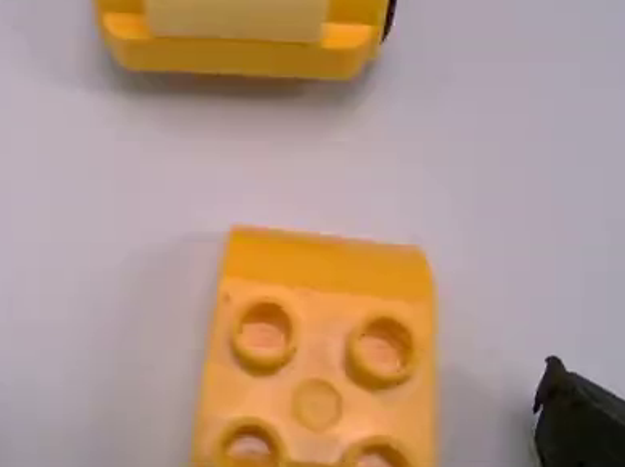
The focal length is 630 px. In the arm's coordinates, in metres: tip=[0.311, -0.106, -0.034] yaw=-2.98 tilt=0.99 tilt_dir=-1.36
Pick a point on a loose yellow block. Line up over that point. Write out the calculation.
Loose yellow block: at (315, 403)
Spot straight below the gripper: (233, 413)
Gap right in the picture: about 0.012 m
Gap up in the picture: about -0.001 m
Picture right, in the arm's axes = (cos(yaw), sin(yaw)) = (cos(-2.98), sin(-2.98)) = (-0.987, -0.161)
Picture up, in the arm's axes = (-sin(yaw), cos(yaw)) = (0.161, -0.987)
Move = gap right * picture right + gap up * picture up = 0.012 * (-0.987, -0.161) + (-0.001) * (0.161, -0.987) = (-0.012, -0.001) m
Target = tip + move = (0.311, -0.106) + (-0.012, -0.001) = (0.299, -0.107) m
Distance to move = sqrt((-0.012)^2 + (-0.001)^2) = 0.012 m
Already lined up (within 0.02 m)? 0.012 < 0.02, so yes
